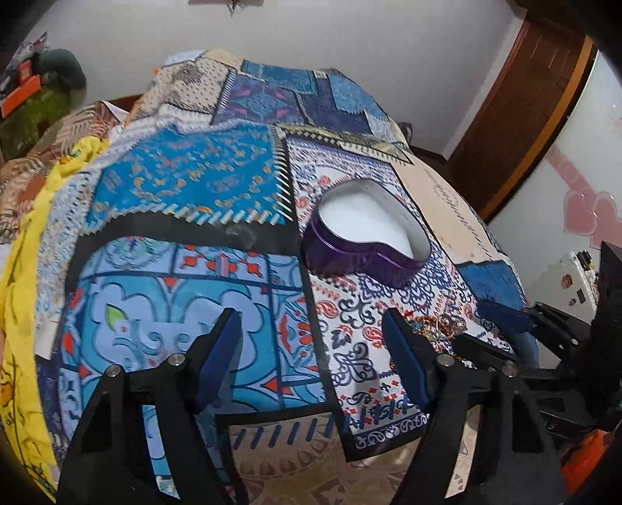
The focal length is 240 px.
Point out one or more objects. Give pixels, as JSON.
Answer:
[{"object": "purple heart-shaped box", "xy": [366, 236]}, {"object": "wooden door", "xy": [517, 115]}]

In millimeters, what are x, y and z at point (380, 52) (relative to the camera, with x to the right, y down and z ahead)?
(447, -1290, 1111)

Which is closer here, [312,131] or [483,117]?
[312,131]

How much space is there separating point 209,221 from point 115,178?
13.1 centimetres

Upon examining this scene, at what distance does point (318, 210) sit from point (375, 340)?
0.327 feet

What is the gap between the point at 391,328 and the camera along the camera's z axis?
3.98 inches

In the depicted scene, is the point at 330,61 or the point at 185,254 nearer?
the point at 185,254

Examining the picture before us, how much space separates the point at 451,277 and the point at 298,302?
15.7 cm

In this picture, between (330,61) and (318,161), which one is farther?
(330,61)

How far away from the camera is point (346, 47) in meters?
1.07

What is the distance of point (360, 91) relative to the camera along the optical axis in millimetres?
683

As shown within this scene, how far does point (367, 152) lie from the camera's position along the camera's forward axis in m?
0.34

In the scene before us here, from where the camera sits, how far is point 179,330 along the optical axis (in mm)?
119

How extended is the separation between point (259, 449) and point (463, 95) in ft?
7.74

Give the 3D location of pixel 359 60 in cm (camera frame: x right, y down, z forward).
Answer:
(30.2, -122.1, 115.1)

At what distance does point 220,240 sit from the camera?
0.17 metres

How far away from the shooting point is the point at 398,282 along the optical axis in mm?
181

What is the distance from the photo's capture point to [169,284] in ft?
0.42
